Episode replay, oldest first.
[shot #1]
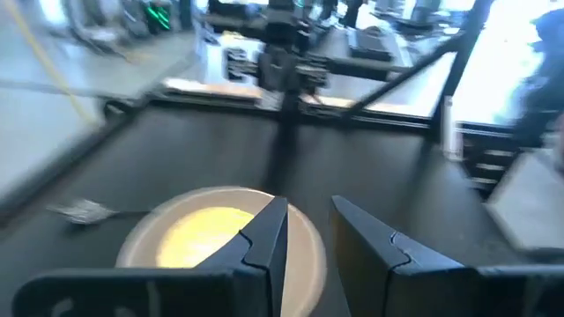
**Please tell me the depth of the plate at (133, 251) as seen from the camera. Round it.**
30 centimetres.

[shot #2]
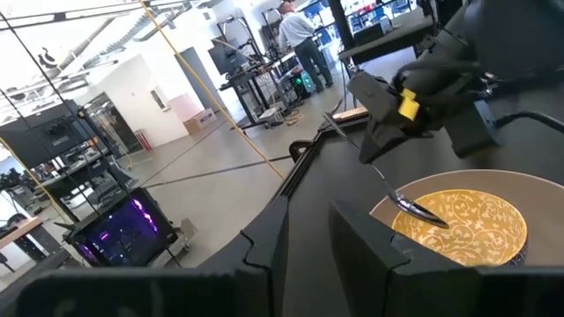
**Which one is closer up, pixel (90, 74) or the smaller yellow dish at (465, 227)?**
The smaller yellow dish at (465, 227).

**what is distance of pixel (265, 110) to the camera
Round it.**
525 centimetres.

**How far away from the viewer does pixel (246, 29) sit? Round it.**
497 centimetres.

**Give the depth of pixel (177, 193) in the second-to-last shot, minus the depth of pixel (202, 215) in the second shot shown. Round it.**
-243 centimetres.

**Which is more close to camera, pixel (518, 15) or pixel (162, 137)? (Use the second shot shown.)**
Pixel (518, 15).

